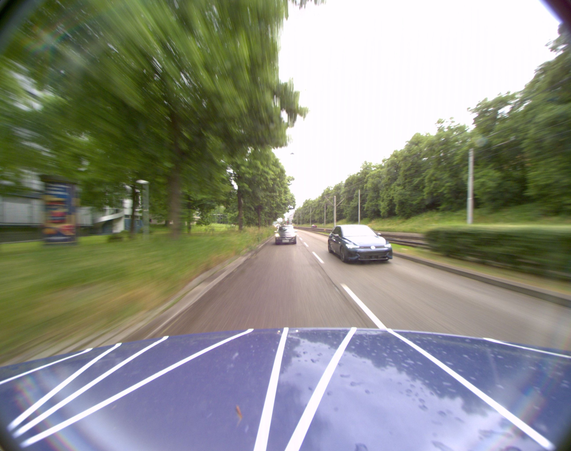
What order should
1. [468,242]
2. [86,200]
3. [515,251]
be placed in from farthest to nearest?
[86,200]
[468,242]
[515,251]

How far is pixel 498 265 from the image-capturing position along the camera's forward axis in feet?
19.8

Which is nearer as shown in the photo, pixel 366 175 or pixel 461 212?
pixel 461 212

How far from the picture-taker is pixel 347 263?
7.95m

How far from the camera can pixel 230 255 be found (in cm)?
819

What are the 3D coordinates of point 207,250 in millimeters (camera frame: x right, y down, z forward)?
(-2638, 766, 6703)

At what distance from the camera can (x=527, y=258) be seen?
5106mm

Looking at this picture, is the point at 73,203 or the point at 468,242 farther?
the point at 73,203

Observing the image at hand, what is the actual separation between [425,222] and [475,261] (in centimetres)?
3124

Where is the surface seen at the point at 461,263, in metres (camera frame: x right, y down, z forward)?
(6.22, 1.25, 7.14)

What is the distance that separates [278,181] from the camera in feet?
59.7

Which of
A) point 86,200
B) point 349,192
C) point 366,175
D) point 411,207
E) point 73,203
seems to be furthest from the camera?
point 349,192

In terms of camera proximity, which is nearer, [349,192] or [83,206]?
[83,206]

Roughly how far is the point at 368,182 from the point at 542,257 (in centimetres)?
5412

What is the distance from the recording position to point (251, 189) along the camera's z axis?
1564cm

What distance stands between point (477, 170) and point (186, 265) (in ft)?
117

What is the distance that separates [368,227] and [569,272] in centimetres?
4526

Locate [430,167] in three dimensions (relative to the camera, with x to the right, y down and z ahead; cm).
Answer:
(2933, -1233, 4097)

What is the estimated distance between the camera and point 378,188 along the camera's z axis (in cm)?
5576

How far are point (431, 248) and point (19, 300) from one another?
37.9ft

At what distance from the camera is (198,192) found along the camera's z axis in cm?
786

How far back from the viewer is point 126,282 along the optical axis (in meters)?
3.92

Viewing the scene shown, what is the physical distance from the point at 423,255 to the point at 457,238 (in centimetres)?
157
